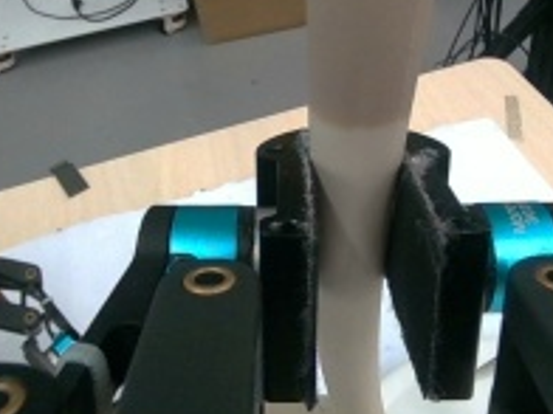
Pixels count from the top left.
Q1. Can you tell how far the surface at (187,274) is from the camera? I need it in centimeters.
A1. About 7 centimeters

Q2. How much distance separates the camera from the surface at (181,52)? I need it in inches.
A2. About 73 inches

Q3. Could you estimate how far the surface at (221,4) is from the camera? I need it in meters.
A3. About 1.81 meters

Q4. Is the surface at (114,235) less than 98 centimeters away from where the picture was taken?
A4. Yes

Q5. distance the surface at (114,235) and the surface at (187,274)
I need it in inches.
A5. About 18 inches

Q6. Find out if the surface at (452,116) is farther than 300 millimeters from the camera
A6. Yes

